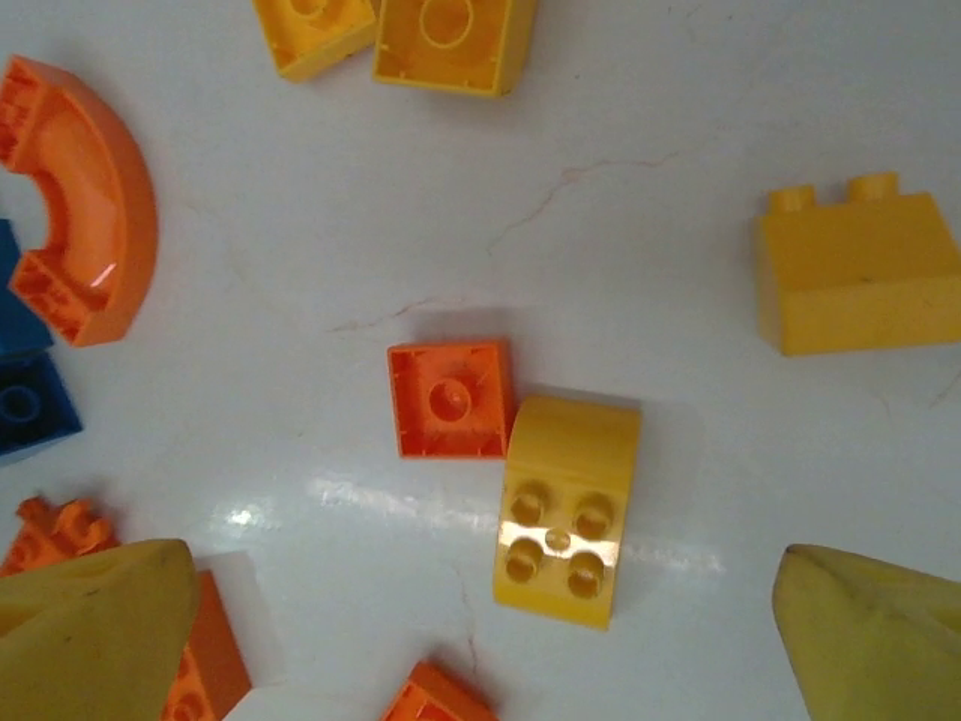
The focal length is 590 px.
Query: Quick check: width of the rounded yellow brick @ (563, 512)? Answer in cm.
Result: 3 cm
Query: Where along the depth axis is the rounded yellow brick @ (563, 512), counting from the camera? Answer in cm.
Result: 15 cm
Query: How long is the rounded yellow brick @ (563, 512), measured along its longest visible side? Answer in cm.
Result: 6 cm
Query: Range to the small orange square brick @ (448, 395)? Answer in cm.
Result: 16 cm
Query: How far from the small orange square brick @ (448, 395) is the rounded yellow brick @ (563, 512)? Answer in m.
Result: 0.04 m
